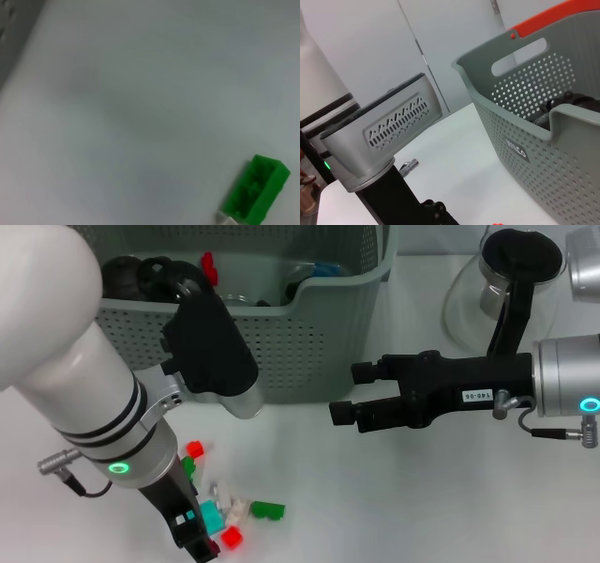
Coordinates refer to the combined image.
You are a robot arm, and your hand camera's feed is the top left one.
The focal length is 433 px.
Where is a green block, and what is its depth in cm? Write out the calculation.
Location: (256, 190)
Endpoints: (237, 221), (273, 159)
Size in pixels = sqrt((273 - 237)**2 + (221 - 159)**2) = 72 px
Actual size ~ 3.2 cm
Depth = focal length * actual size / size in pixels = 433 * 3.2 / 72 = 19.2 cm
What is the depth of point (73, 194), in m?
0.20
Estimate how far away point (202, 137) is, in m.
0.21
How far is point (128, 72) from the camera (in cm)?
21.4
